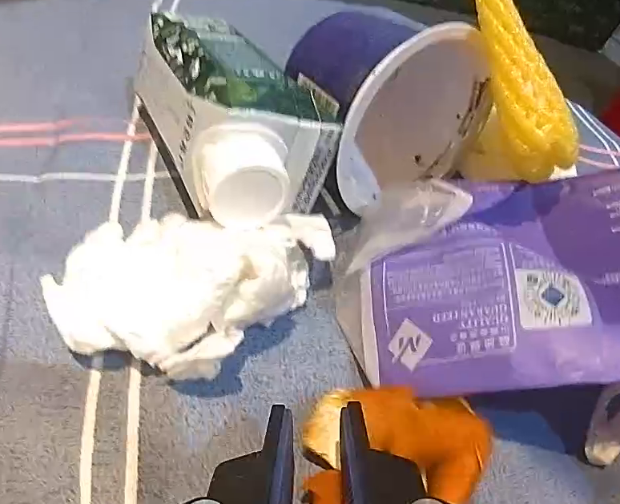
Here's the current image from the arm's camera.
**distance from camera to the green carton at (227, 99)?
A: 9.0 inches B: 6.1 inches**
B

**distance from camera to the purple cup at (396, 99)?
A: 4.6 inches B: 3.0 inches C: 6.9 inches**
C

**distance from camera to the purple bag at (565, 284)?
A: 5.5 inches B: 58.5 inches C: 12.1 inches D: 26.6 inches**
A

